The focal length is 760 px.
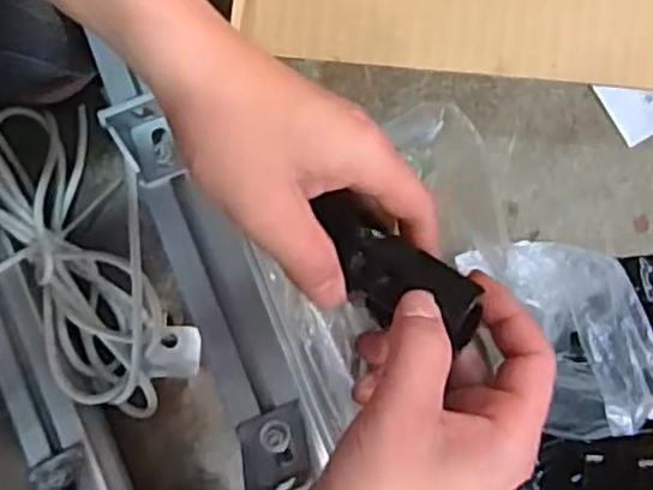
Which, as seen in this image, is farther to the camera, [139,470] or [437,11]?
[139,470]

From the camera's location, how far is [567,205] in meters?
0.566

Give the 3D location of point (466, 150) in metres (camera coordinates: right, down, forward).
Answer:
(0.105, -0.071, 0.556)

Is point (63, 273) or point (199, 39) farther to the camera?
point (63, 273)

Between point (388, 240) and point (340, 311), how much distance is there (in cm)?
22.8

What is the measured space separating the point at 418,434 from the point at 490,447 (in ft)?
0.101

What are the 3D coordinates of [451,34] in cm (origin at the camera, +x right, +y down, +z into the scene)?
(5.5, -9.1, 31.6)

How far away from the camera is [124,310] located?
22.87 inches

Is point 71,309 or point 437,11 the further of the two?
point 71,309

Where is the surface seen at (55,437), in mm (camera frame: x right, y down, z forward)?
(-176, 123, 556)

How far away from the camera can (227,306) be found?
1.470ft

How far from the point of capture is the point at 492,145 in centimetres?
56.8

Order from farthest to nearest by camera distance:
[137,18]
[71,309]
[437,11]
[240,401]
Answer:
1. [71,309]
2. [240,401]
3. [437,11]
4. [137,18]

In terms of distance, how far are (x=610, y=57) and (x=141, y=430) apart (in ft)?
1.418

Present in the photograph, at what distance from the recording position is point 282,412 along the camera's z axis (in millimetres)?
429

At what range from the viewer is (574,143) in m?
0.571

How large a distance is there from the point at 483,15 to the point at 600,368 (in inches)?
7.90

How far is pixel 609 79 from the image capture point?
0.312m

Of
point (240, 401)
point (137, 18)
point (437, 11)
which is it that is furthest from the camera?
point (240, 401)

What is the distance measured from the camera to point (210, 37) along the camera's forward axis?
0.289m

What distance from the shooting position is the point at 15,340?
57.5 centimetres

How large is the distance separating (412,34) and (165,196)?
0.194 m

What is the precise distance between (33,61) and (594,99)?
400 millimetres
